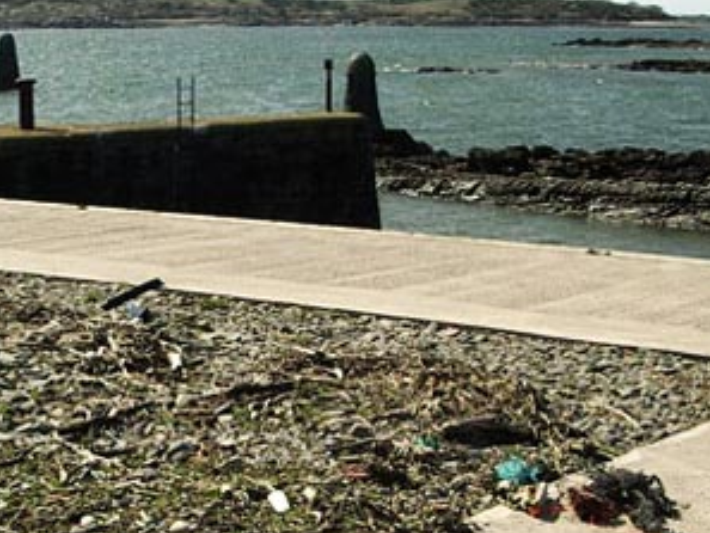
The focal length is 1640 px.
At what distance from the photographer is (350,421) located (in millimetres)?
6908

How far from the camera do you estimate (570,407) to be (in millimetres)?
7233

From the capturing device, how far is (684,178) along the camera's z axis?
33458 millimetres

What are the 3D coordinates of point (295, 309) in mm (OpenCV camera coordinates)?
(-339, 244, 9279)

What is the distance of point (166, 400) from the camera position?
7.26 meters

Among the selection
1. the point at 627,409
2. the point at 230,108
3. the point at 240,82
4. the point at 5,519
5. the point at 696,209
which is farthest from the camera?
the point at 240,82

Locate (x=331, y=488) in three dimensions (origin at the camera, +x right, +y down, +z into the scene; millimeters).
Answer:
(-88, 815, 6005)

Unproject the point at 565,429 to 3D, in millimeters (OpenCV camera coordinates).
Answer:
(868, 673, 6837)

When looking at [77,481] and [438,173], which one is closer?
[77,481]

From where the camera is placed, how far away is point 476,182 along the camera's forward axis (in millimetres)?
34179

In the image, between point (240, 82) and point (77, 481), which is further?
point (240, 82)

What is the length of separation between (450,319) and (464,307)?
399 mm

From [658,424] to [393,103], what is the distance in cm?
6018

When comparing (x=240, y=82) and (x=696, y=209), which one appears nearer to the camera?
(x=696, y=209)

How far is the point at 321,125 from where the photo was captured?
72.0ft

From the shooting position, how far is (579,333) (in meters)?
8.62

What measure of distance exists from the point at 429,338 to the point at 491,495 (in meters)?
2.64

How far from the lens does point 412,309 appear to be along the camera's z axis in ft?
30.2

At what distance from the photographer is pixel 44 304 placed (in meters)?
9.35

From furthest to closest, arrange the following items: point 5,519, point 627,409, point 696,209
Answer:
1. point 696,209
2. point 627,409
3. point 5,519

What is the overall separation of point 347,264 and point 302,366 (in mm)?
3048

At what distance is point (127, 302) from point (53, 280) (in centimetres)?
100

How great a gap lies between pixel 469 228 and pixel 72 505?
2386 centimetres
